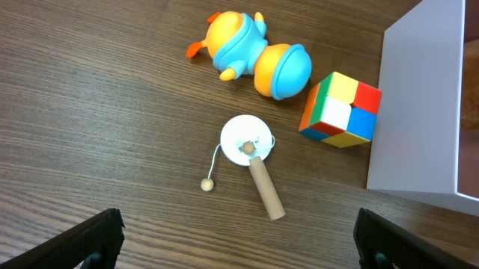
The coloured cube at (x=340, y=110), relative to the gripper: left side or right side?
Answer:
Going by the photo, right.
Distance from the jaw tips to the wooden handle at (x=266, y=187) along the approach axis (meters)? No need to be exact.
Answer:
Roughly 0.11 m.
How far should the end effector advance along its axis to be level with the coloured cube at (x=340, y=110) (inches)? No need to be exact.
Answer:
Approximately 5 in.
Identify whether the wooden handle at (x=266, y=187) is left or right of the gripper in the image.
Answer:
Right.
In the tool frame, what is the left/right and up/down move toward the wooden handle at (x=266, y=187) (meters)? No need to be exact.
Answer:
It's 0.02 m to the right and 0.07 m down.
